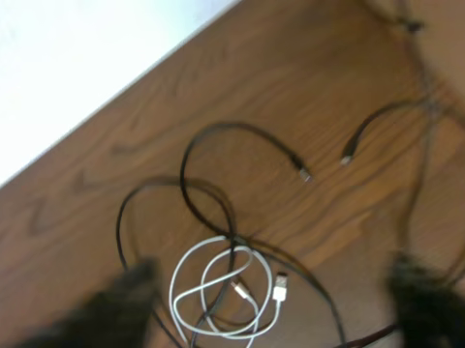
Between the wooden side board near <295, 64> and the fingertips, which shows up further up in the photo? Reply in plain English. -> The wooden side board near <295, 64> is further up in the photo.
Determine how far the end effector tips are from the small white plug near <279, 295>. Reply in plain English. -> Straight-line range from the fingertips to the small white plug near <279, 295>: 28.1 cm.
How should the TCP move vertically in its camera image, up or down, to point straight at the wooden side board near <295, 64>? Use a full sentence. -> In the wrist camera image, pointing straight at the wooden side board near <295, 64> requires the gripper to move up.
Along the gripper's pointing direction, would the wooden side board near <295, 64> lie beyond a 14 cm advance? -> Yes.
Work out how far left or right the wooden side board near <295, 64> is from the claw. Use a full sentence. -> Seen from the wrist camera, the wooden side board near <295, 64> is offset from the fingertips by 3.5 cm right.
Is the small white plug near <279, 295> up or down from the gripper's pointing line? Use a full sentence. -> In the tool frame, the vertical direction toward the small white plug near <279, 295> is down.
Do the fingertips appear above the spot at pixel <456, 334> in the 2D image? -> Yes.
